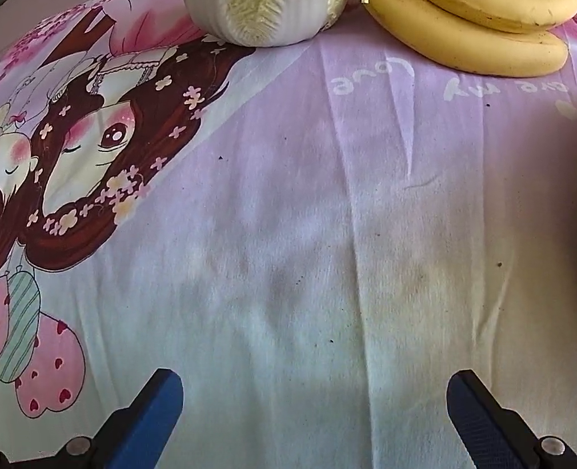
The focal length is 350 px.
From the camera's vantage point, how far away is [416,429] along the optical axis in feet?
0.38

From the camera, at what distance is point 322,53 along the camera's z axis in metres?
0.20

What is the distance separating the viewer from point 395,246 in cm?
15.0

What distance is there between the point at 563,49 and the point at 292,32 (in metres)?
0.20

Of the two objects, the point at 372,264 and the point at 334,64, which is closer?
the point at 372,264

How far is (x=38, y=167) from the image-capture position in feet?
0.70

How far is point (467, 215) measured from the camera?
0.15 meters

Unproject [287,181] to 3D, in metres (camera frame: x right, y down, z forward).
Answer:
(-0.001, -0.026, 0.171)

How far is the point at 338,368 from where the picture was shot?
0.13m

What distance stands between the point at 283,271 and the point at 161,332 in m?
0.06

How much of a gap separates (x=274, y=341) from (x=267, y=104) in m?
0.13

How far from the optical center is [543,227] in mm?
140

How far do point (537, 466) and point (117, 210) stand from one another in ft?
0.70

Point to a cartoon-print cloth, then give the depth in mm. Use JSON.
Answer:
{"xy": [315, 228], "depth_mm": 159}

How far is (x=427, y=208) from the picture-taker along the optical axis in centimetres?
15.4

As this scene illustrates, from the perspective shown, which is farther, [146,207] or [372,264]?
[146,207]

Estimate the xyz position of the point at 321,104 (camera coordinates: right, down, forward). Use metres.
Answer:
(0.017, -0.072, 0.185)
